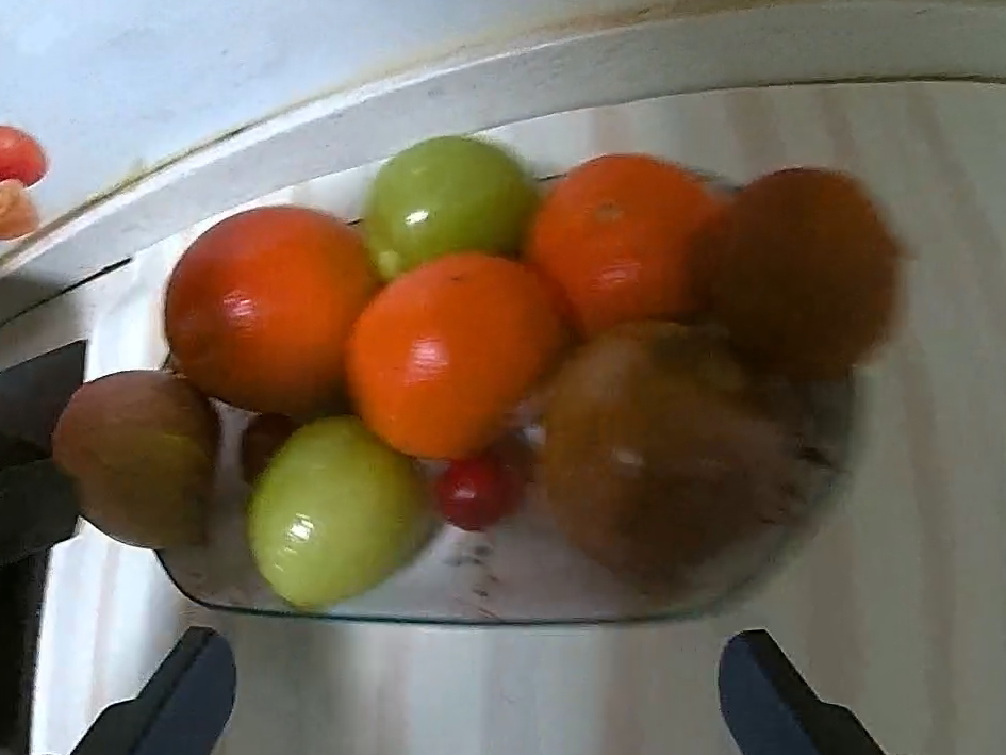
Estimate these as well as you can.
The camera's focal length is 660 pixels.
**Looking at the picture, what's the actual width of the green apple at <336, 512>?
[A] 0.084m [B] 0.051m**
B

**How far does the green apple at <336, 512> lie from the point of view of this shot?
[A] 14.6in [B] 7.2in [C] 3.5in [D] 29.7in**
B

